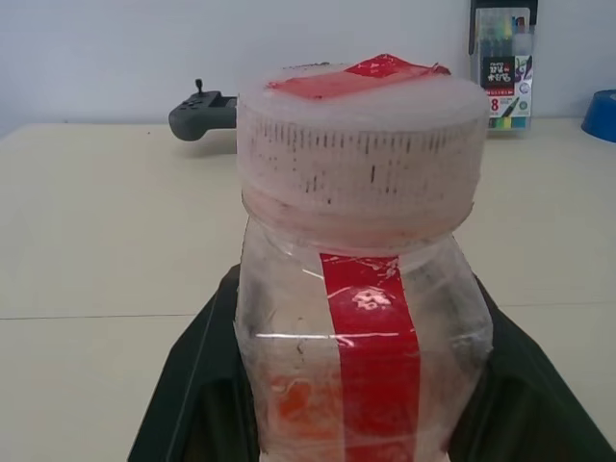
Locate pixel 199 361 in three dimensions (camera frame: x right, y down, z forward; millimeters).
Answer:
(-18, 21, 60)

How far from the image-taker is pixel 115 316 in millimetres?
229

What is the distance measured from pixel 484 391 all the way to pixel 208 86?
1.784 feet

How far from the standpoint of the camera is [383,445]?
6.4 cm

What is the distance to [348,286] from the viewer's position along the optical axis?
0.061m

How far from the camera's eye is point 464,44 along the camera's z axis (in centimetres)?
52.1

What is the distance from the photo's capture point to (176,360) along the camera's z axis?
6.1cm

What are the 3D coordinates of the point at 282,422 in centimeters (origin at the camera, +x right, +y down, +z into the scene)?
(-0.5, 3.2, 6.3)

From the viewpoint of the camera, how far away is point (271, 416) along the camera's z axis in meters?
0.063

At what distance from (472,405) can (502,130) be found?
517mm

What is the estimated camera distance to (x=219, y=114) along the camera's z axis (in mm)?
419

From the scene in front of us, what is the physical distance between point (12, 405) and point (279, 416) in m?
0.191

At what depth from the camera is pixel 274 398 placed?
2.42 inches

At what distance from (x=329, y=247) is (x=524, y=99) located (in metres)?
0.538

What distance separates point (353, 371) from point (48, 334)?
23.2 cm

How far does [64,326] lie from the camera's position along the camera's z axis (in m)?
0.222

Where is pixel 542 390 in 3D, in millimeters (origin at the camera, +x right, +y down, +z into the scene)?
(36, 25, 59)

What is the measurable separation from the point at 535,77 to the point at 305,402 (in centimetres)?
64.2
